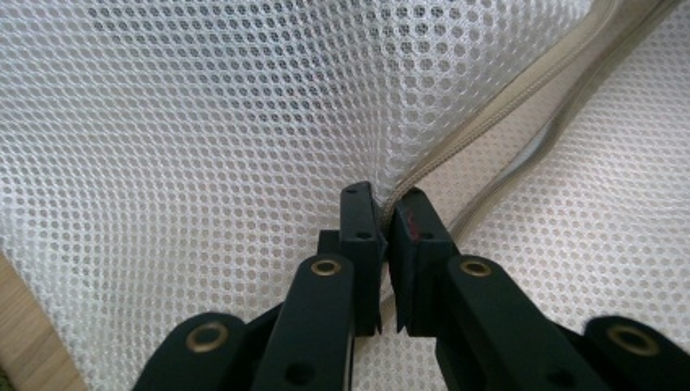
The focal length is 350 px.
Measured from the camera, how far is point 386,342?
0.372 feet

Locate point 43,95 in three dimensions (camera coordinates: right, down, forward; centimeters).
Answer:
(-12.5, -4.2, 14.5)

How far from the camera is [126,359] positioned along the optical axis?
0.110 metres

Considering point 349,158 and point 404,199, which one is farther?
point 349,158

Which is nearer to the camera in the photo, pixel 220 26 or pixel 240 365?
pixel 240 365

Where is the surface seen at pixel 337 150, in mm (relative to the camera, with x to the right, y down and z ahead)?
(-3, -18, 141)

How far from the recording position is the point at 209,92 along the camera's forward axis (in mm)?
155

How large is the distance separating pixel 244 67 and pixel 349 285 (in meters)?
0.118

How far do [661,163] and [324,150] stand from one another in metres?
0.141

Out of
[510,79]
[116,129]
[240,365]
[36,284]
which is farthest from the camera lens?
[116,129]

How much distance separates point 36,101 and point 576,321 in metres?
0.222

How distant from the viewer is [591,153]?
0.151 metres

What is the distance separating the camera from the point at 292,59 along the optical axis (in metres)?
0.145

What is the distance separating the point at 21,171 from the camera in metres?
0.141

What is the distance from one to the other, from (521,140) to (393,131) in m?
0.082

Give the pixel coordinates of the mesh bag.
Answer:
(202, 123)

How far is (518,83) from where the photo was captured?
9.5cm

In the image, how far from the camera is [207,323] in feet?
0.197
